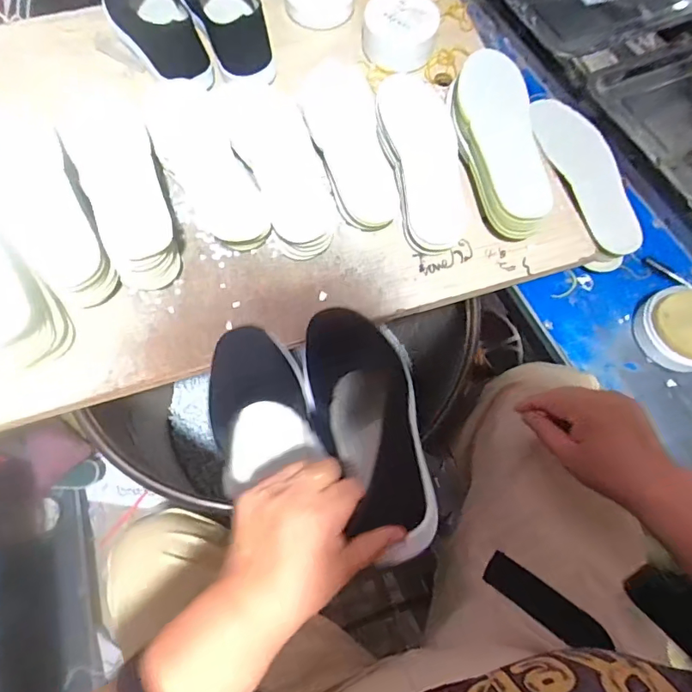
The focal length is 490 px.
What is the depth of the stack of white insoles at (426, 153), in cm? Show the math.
Opposite edges: (402, 74), (446, 250)
True size ~ 23.7 cm
Size in the image = sqrt((446 - 402)**2 + (250 - 74)**2) = 181 px
Depth = focal length * true size / size in the image = 490 * 23.7 / 181 = 64.2 cm
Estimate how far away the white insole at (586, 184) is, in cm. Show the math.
Opposite edges: (546, 99), (636, 251)
True size ~ 25.8 cm
Size in the image = sqrt((636 - 546)**2 + (251 - 99)**2) = 177 px
Depth = focal length * true size / size in the image = 490 * 25.8 / 177 = 71.4 cm
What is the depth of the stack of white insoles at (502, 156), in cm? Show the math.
Opposite edges: (476, 50), (525, 239)
True size ~ 25.3 cm
Size in the image = sqrt((525 - 476)**2 + (239 - 50)**2) = 195 px
Depth = focal length * true size / size in the image = 490 * 25.3 / 195 = 63.6 cm
